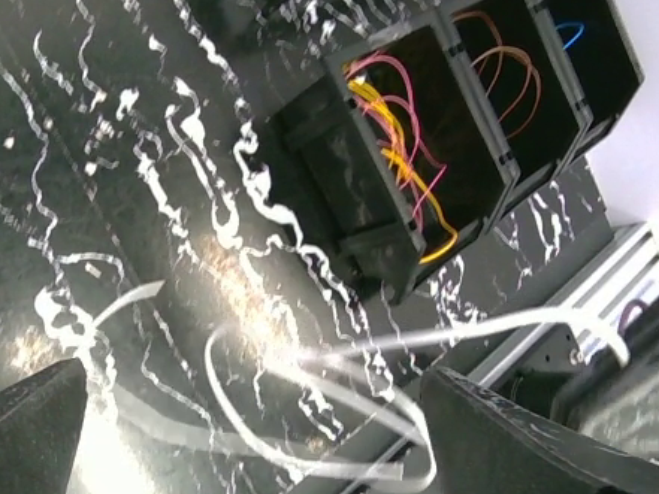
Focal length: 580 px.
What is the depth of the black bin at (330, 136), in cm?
43.2
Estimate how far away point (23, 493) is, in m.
0.108
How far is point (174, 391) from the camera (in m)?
0.380
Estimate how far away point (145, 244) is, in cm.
38.0
